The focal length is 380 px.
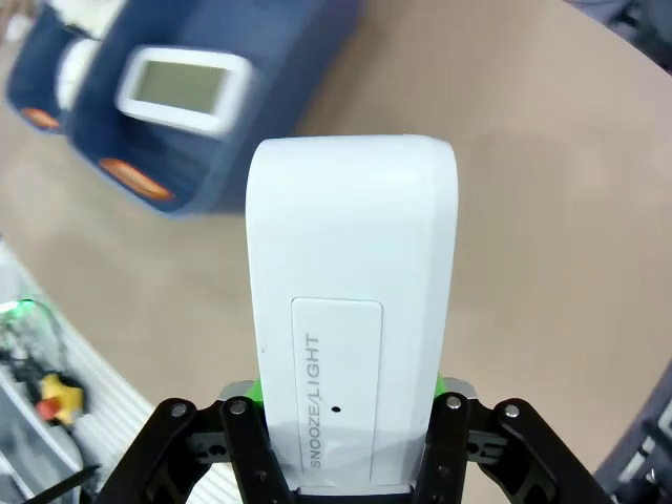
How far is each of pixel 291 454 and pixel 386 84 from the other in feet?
0.983

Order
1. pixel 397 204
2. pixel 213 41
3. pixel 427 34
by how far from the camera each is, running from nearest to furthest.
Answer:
pixel 397 204 → pixel 427 34 → pixel 213 41

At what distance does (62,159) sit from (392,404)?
1.740ft

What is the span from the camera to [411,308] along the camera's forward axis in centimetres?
8.8

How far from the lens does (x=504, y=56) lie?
28.2 centimetres

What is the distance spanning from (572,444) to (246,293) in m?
0.345

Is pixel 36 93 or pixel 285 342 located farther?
pixel 36 93

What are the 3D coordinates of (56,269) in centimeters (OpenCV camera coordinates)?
(-38.4, 1.4, 42.2)

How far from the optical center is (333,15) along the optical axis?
0.257 metres

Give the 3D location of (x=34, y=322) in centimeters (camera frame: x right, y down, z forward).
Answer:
(-66.6, 14.0, 64.3)

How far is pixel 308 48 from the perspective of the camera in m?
0.258

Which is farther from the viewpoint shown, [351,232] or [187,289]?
[187,289]

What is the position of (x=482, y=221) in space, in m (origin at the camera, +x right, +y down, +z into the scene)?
(0.120, -0.032, 0.297)

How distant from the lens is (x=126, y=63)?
0.312 m

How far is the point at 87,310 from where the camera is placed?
40.8cm

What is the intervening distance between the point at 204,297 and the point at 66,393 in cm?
49.8

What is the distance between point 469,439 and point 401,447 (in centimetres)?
2.1

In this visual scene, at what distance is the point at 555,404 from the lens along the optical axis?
0.284m

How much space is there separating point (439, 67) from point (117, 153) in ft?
1.075

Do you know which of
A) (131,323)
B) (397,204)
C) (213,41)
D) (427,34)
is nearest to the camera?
(397,204)

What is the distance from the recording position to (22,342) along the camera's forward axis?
2.127ft

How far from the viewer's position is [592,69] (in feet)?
0.860
